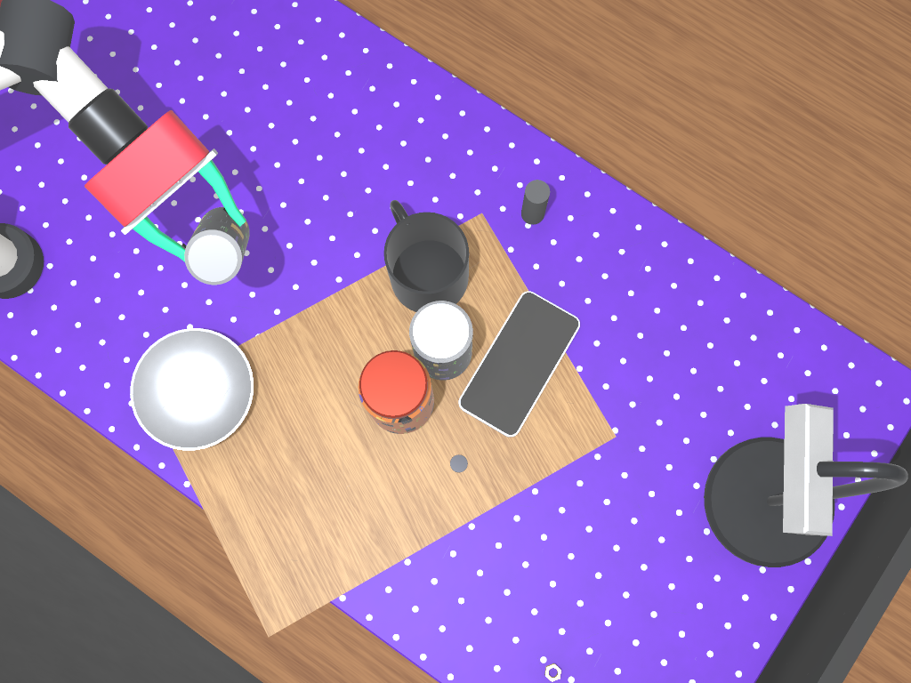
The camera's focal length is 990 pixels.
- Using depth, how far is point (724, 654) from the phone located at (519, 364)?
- 38.7 centimeters
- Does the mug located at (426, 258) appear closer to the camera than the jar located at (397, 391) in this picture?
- No
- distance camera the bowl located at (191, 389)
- 112.9 centimeters
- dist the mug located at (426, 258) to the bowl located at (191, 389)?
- 30.9 centimeters
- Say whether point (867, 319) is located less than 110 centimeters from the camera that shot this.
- No
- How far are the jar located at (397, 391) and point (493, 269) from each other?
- 23.7 centimeters
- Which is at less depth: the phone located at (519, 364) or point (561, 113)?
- The phone located at (519, 364)
